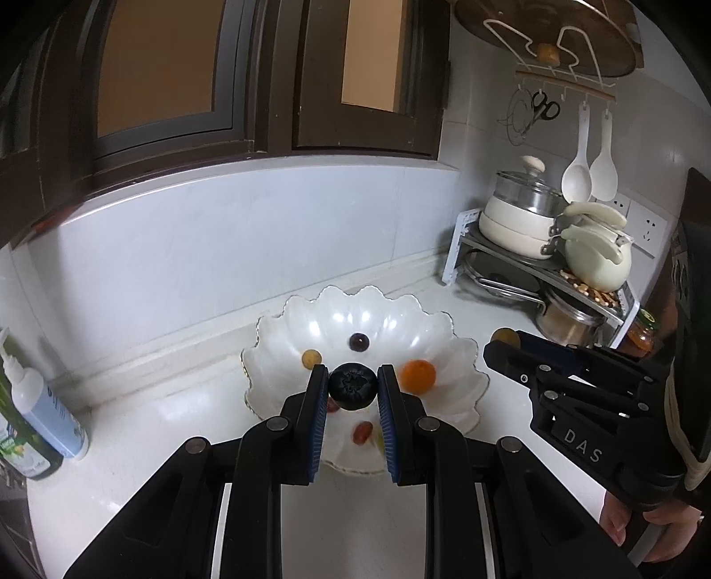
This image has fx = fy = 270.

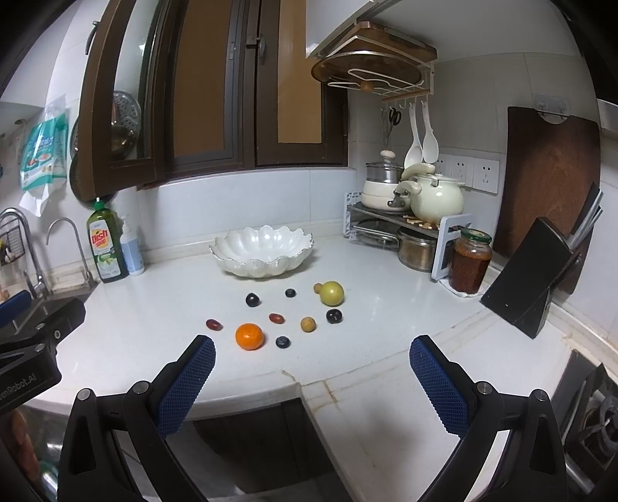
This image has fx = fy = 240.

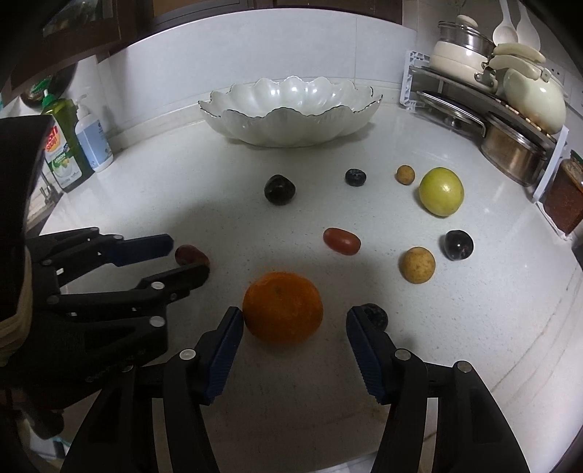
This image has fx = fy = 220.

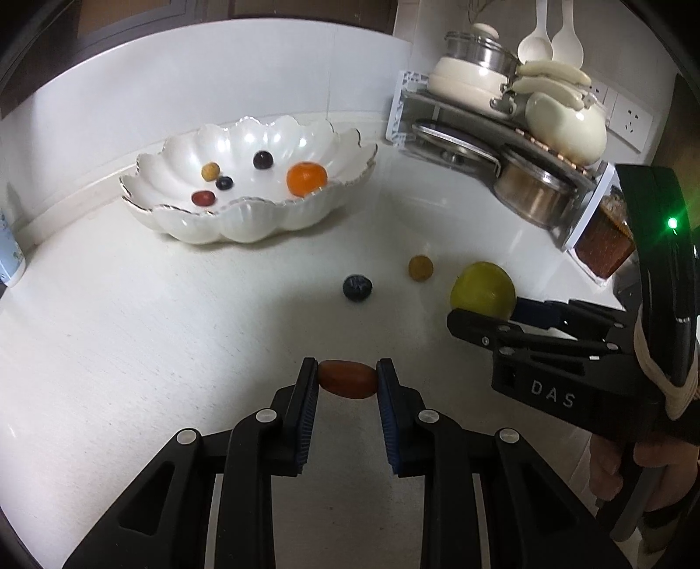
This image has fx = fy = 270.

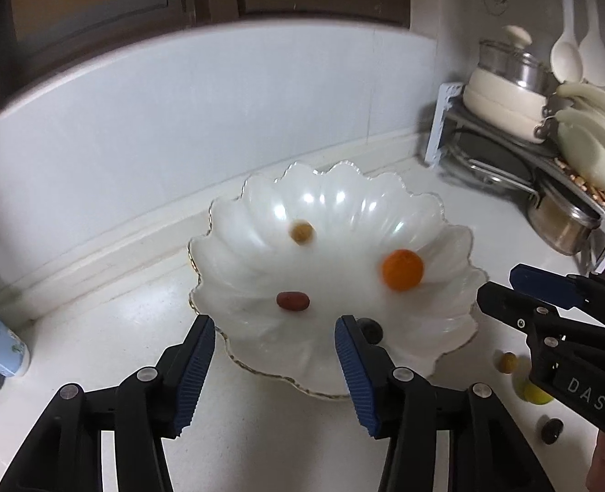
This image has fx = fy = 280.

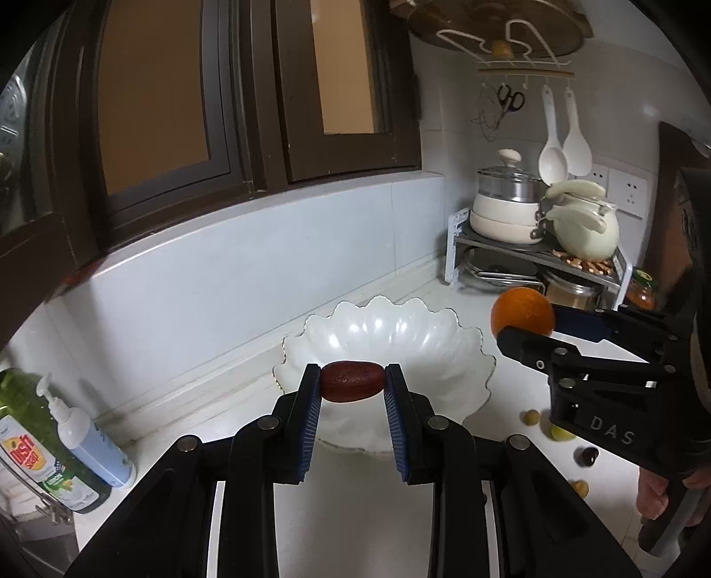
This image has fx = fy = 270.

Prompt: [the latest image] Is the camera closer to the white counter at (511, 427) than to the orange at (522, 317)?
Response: No

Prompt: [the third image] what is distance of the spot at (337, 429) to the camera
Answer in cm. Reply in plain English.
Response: I'd estimate 9.5 cm.

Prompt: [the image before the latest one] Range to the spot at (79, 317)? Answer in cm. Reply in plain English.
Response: 25.6 cm.

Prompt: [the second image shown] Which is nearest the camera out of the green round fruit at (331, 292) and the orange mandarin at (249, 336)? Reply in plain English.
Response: Closer: the orange mandarin

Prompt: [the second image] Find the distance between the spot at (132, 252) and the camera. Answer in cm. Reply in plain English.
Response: Close to 56.4 cm.

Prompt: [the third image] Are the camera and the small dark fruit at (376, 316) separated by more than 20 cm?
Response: No

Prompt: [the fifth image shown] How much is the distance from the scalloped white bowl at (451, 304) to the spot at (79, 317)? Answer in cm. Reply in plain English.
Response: Straight line: 41.8 cm.

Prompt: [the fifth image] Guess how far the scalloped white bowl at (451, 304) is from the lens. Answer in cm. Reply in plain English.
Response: Roughly 24.0 cm from the viewpoint.

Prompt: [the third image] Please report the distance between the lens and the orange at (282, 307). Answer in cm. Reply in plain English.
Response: Estimated at 10.5 cm.

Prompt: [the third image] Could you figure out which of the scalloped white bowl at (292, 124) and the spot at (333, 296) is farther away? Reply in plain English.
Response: The farther one is the scalloped white bowl at (292, 124).

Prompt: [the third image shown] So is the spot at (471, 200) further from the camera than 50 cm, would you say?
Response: No

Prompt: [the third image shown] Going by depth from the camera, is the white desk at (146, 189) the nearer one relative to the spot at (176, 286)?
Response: No

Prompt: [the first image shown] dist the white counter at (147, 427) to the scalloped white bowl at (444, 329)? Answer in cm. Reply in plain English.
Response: Straight line: 42.3 cm.

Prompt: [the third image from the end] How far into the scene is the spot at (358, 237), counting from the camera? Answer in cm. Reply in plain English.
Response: 26.3 cm or so.

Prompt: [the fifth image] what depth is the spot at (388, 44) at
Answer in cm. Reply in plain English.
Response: I'd estimate 33.6 cm.

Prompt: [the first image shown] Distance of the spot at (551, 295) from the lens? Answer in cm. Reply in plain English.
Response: Looks like 42.3 cm.

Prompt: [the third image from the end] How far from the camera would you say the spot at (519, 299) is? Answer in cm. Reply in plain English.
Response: Depth: 16.9 cm.

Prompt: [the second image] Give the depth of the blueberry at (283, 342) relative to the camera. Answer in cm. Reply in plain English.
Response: The depth is 36.2 cm.

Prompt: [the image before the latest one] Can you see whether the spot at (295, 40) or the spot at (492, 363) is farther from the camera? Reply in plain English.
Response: the spot at (295, 40)

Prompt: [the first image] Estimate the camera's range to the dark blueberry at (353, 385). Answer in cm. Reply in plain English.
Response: Around 11.4 cm.

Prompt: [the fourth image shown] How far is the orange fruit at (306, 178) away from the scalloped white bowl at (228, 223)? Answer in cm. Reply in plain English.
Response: Around 12.7 cm, point to point.

